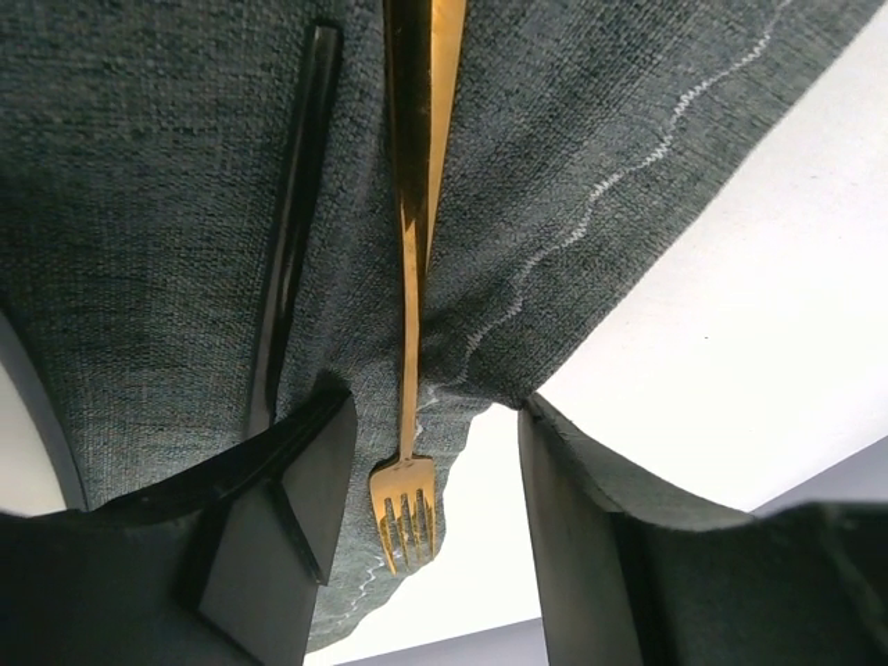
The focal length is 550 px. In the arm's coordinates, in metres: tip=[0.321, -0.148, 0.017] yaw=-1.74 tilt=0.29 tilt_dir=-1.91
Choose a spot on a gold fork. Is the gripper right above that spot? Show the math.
Gold fork: pixel (423, 28)
Where the gripper would land: (433, 397)
Error right in the image ~ 0.003 m
Error up in the image ~ 0.094 m
Image right, in the arm's axes = (cos(yaw), sin(yaw)) = (cos(-1.74), sin(-1.74)) = (-0.168, -0.986)
Image up, in the arm's axes = (-sin(yaw), cos(yaw)) = (0.986, -0.168)
Move = error right * image right + error up * image up = 0.003 * (-0.168, -0.986) + 0.094 * (0.986, -0.168) = (0.092, -0.019) m
Goal = tip + move = (0.321, -0.148) + (0.092, -0.019) = (0.413, -0.167) m
Distance to move = sqrt(0.092**2 + (-0.019)**2) = 0.094 m
Lined up (within 0.02 m)? 0.094 >= 0.02, so no
